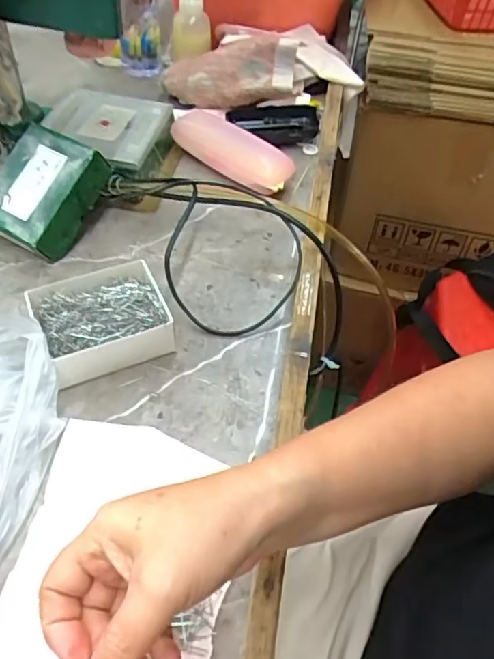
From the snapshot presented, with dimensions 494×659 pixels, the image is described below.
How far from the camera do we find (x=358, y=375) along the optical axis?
1.149 meters

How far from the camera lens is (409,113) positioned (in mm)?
696

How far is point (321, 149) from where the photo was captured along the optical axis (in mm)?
613

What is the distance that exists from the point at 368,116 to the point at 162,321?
1.461 ft

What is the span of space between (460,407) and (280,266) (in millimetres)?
250

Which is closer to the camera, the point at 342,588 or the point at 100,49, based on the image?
the point at 342,588

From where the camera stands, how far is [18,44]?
26.45 inches

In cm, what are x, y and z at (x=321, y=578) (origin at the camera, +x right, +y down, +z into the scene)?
(5.4, 18.2, 40.5)

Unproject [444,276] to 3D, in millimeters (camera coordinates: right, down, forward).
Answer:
(287, -76, 797)

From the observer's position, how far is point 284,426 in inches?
15.63

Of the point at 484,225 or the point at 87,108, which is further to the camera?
the point at 484,225

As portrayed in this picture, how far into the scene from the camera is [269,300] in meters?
0.504

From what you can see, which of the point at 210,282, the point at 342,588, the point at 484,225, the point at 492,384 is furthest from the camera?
the point at 484,225

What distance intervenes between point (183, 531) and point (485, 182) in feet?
2.262

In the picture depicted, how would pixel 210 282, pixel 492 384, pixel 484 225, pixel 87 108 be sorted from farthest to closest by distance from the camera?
pixel 484 225
pixel 87 108
pixel 210 282
pixel 492 384

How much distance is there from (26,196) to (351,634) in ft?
1.445

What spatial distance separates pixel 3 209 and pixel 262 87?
0.330 m

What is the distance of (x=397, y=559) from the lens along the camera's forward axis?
39.4 centimetres

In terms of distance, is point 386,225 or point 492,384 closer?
point 492,384

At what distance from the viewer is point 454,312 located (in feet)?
2.444

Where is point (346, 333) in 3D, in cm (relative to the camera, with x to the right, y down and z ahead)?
(18.3, 0.7, 100.5)

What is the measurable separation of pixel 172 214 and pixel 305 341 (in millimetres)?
218

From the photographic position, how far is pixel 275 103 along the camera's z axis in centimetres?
64.9
